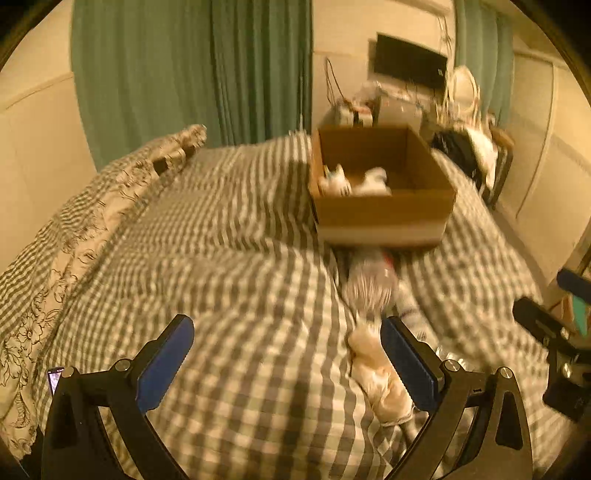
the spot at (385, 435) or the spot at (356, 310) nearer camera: the spot at (385, 435)
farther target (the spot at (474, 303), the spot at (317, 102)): the spot at (317, 102)
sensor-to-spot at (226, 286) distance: 9 inches
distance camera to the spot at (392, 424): 5 inches
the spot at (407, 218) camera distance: 10 inches
